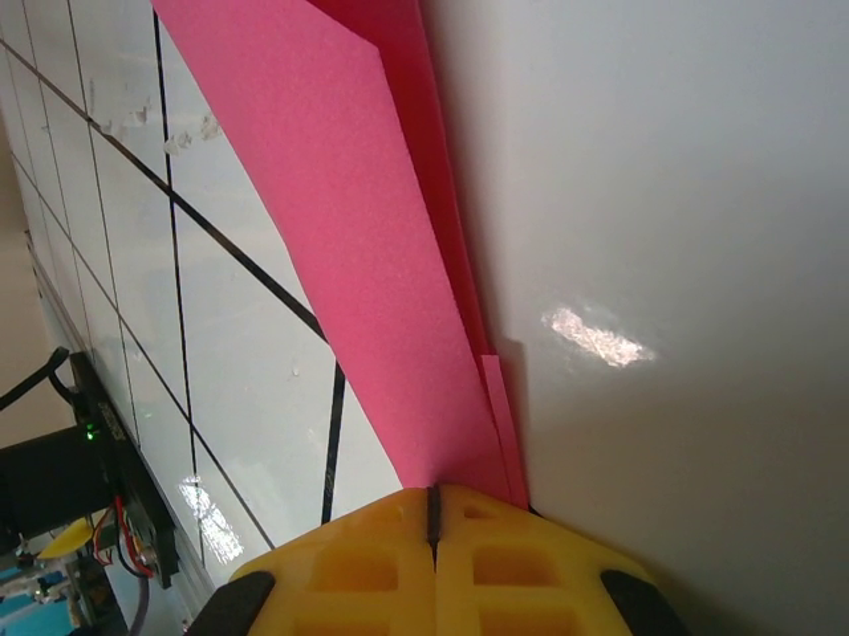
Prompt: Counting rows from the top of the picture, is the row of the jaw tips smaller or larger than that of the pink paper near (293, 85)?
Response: larger

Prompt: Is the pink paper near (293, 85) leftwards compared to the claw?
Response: yes

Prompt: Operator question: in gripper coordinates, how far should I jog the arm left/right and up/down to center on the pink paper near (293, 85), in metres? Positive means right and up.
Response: (-0.02, 0.07)

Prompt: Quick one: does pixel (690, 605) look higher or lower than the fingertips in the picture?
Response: lower

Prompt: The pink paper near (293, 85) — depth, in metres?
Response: 0.08

